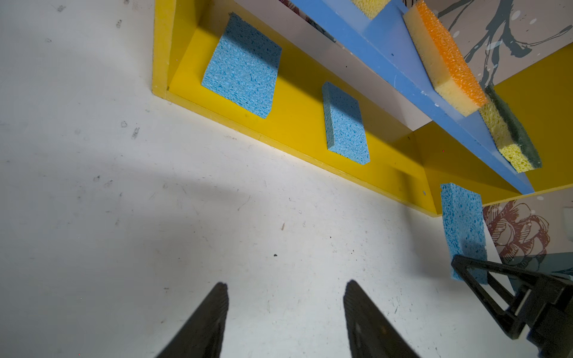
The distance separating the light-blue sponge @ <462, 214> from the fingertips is 29.4 cm.
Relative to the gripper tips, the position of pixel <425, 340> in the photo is lower.
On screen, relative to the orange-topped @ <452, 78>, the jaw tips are lower.
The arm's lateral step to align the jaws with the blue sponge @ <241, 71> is 4.9 cm to the left.
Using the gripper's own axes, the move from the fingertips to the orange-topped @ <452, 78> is 14.9 cm to the right, 7.9 cm up and 13.3 cm forward.
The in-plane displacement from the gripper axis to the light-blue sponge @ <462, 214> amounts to 23.7 cm to the right and 7.7 cm down.
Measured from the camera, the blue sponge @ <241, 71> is 22.8 cm away.
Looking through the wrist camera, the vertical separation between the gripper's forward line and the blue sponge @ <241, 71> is 8.3 cm up.
